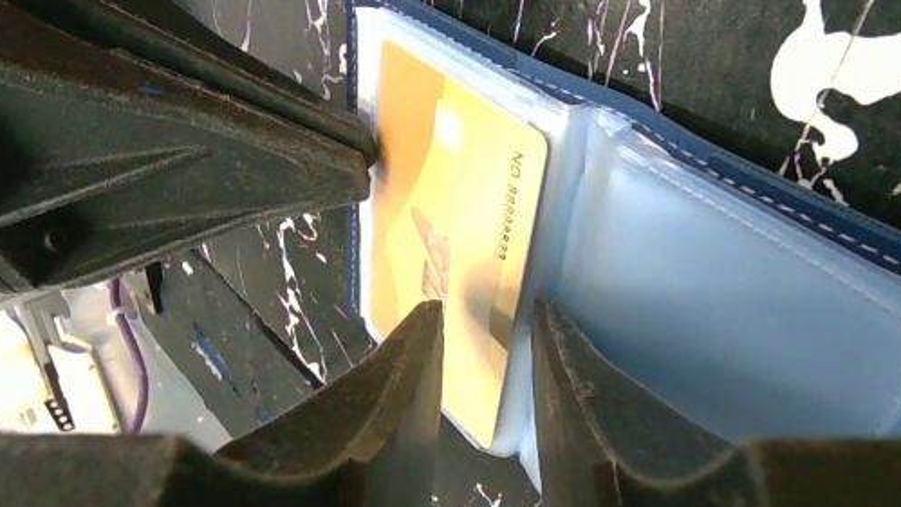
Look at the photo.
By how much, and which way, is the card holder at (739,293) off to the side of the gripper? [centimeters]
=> The left/right gap between the gripper fingers and the card holder at (739,293) measures 3.8 cm to the right.
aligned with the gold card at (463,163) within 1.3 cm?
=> no
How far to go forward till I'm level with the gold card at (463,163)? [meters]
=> The along-axis distance from the fingertips to the gold card at (463,163) works out to 0.021 m.
